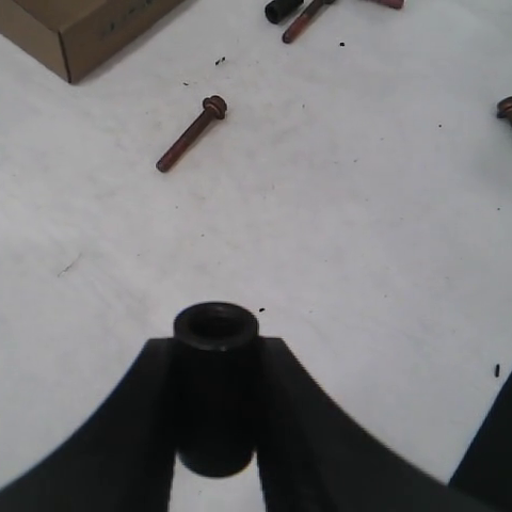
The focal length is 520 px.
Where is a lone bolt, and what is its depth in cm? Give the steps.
Location: (192, 133)
Edge pixels: (157, 162), (223, 100)
Span in pixels = sqrt((223 - 157)^2 + (162 - 100)^2) = 91 px
True span ≈ 7.2 cm
Depth = focal length * true span / span in pixels = 520 * 7.2 / 91 = 41.1 cm
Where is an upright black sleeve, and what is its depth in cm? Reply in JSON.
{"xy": [214, 326], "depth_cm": 11.7}
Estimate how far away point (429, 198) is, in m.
0.393
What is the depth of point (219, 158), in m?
0.397
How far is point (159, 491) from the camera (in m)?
0.089
